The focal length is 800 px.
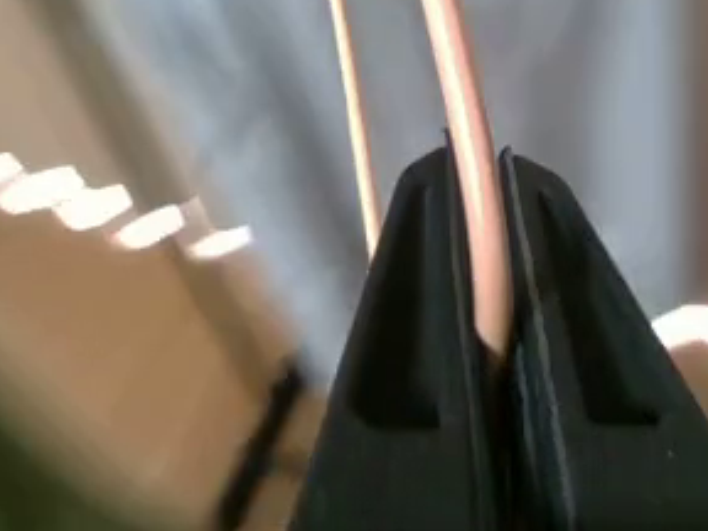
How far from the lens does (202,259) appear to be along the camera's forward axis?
5.234 ft

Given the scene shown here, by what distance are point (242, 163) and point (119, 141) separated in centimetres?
93.1

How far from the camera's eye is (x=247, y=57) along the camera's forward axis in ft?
1.565

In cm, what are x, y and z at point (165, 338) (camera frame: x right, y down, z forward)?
(-34.4, 13.1, 152.3)

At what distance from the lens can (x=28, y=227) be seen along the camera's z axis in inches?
70.68

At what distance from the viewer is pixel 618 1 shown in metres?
0.617

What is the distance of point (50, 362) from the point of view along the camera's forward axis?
5.167 ft

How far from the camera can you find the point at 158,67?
449mm

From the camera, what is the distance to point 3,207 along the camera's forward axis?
183.7 cm

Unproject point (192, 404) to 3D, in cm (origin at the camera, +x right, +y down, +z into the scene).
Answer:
(-27.4, 23.7, 142.4)

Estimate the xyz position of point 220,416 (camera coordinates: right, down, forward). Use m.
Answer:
(-0.223, 0.252, 1.390)

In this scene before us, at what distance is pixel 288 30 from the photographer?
1.570 feet

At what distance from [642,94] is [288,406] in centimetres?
85.5

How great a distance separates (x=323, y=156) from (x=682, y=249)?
0.490 m

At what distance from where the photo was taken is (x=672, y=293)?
0.917 metres

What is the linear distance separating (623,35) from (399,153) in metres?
0.230
